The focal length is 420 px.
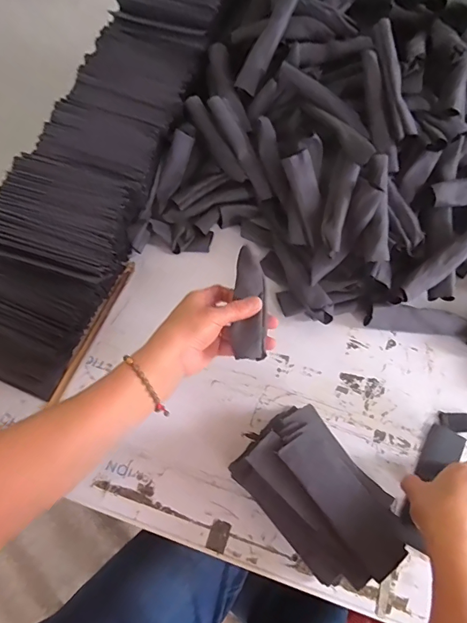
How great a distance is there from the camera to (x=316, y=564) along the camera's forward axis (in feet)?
1.340

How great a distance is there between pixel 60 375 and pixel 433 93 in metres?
0.621

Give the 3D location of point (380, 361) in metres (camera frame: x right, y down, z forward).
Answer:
(0.198, 0.069, 0.568)

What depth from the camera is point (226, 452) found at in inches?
19.73

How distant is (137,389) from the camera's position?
39.5 centimetres

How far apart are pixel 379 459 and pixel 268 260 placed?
31.1 centimetres

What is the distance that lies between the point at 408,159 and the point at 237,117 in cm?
24.8

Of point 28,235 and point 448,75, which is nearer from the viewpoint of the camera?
point 28,235

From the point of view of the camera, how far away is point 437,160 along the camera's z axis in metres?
0.605

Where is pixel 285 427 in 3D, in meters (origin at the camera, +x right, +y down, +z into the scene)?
(0.058, 0.130, 0.463)

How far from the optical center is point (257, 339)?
44.3 cm

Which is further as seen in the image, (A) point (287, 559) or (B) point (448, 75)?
(B) point (448, 75)

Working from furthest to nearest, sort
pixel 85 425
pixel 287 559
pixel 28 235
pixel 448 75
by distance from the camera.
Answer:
pixel 448 75 > pixel 28 235 > pixel 287 559 > pixel 85 425

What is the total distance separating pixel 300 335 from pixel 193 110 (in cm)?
35.6

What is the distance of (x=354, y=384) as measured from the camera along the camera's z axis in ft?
1.803

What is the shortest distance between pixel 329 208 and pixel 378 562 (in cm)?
40.9

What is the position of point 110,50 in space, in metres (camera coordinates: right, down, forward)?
(-0.190, -0.402, 0.687)

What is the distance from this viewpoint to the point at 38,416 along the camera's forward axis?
1.207 feet

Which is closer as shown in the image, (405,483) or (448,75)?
(405,483)

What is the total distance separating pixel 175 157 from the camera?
62.1 cm

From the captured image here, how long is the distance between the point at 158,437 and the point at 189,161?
40.8cm

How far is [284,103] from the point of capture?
64.0 centimetres

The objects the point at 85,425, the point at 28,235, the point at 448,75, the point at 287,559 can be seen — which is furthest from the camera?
the point at 448,75
